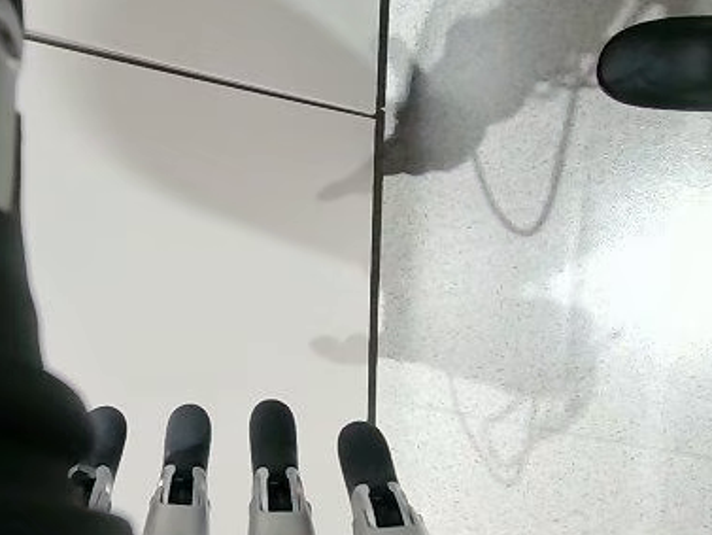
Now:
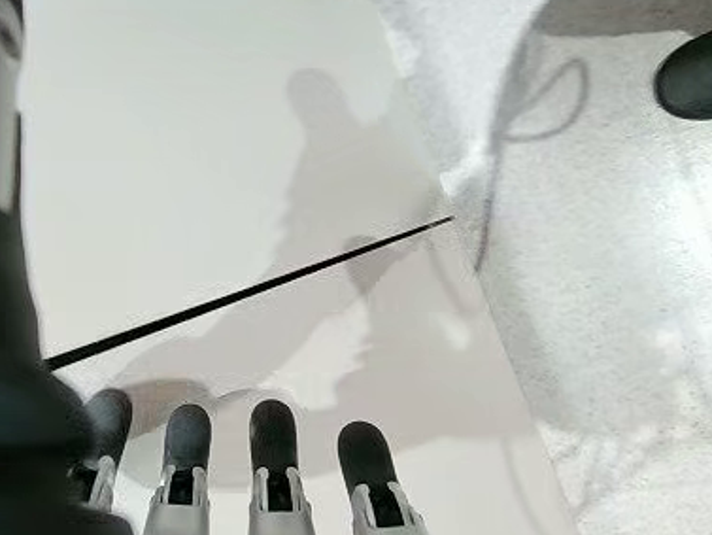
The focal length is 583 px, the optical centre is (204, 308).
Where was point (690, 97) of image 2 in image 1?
[621, 77]
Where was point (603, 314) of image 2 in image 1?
[467, 253]
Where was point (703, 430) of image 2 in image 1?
[499, 371]
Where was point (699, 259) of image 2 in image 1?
[561, 230]
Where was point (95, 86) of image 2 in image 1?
out of view
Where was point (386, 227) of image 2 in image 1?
[287, 83]
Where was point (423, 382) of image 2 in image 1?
[260, 229]
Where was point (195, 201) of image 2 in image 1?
out of view
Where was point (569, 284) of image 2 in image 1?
[452, 218]
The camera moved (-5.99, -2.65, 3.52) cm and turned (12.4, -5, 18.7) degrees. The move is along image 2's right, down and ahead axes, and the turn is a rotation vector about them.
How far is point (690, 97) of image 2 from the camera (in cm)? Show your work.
Match in image 1: (621, 77)
Lens distortion: too large to triangulate
Depth ≈ 49.1 cm
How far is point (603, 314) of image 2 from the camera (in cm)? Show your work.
Match in image 1: (467, 253)
Lens distortion: too large to triangulate
Depth ≈ 55.3 cm
